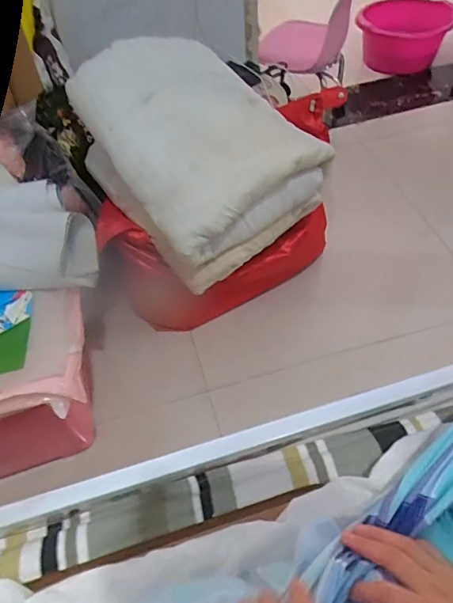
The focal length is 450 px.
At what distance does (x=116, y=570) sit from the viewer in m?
0.503

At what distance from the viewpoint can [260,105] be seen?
101.9cm

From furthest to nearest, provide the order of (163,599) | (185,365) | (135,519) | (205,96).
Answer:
(185,365)
(205,96)
(135,519)
(163,599)

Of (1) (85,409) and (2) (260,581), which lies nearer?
(2) (260,581)

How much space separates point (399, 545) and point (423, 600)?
4.7cm

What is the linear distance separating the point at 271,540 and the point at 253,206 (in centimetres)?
59.4

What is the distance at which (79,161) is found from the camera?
1.242m

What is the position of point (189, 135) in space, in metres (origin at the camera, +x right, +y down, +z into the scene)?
(-0.068, -0.305, 0.829)

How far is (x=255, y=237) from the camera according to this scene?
38.05 inches

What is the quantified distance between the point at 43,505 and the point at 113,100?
2.283ft

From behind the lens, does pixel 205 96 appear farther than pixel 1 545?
Yes

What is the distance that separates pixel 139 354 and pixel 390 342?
69.5 centimetres

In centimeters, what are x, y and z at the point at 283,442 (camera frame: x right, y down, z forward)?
(7.5, 18.4, 58.8)

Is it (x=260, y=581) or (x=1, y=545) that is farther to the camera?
(x=1, y=545)

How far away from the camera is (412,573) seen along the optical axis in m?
0.402

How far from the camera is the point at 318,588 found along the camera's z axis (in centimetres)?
40.1

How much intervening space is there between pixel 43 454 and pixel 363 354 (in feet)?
2.732

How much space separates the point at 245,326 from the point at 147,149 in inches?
23.94

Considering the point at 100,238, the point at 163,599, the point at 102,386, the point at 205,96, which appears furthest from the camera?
the point at 102,386

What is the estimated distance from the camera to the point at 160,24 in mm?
1418

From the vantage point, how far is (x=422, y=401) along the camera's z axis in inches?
23.43

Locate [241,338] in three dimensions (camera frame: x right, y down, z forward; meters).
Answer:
(0.041, 0.104, 1.274)

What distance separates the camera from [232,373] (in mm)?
1254
